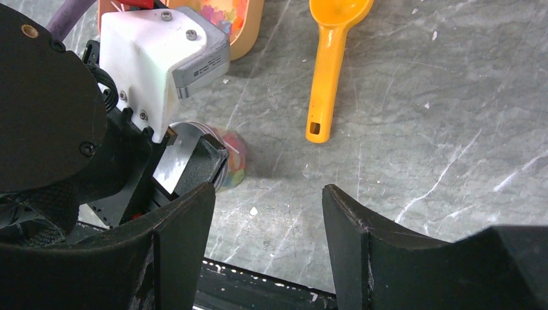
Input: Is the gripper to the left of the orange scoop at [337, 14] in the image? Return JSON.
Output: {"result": true}
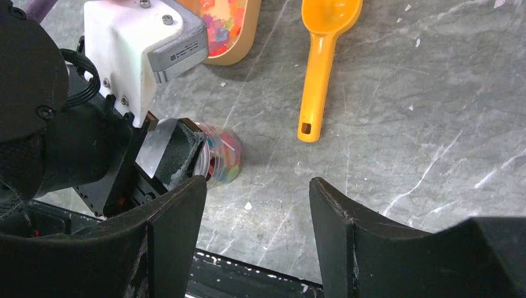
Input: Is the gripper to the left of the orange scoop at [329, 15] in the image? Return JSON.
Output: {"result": true}
